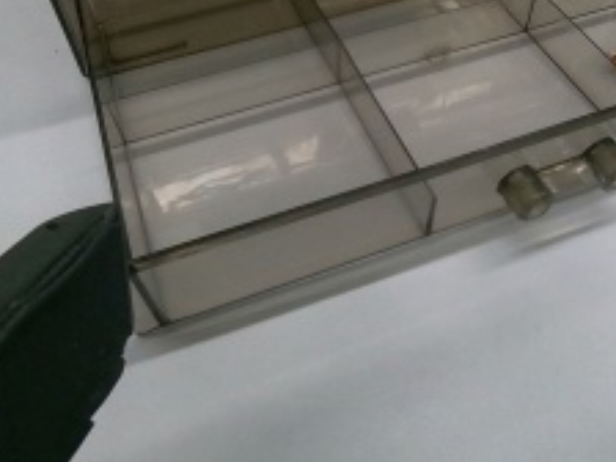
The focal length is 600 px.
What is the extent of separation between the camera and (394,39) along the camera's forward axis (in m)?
0.213

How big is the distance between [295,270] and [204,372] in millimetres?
32

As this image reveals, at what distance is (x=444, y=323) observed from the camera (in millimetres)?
148

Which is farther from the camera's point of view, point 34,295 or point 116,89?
point 116,89

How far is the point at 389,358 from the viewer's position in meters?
0.144

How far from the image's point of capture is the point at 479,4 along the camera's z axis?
0.722 ft

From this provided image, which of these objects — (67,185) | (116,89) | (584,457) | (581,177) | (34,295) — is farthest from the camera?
(116,89)

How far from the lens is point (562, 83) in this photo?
192 mm

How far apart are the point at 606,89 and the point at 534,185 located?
0.212 feet

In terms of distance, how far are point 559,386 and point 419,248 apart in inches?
1.89

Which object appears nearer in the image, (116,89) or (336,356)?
(336,356)

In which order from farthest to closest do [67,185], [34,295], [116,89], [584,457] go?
[116,89] → [67,185] → [584,457] → [34,295]

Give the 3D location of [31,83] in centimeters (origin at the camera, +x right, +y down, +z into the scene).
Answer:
(-9.8, -5.2, 21.1)

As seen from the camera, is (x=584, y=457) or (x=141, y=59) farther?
(x=141, y=59)

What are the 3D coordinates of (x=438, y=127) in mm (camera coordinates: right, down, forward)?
(41, -33, 186)

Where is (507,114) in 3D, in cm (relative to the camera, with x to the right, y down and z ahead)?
(6.4, -3.7, 18.7)

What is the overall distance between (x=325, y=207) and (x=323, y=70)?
0.087 meters

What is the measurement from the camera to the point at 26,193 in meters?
0.181

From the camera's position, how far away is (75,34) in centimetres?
18.9

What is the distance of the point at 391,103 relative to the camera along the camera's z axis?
194 mm

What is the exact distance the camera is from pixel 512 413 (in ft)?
0.441

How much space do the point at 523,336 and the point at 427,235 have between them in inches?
1.41

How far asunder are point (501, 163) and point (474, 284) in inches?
1.27
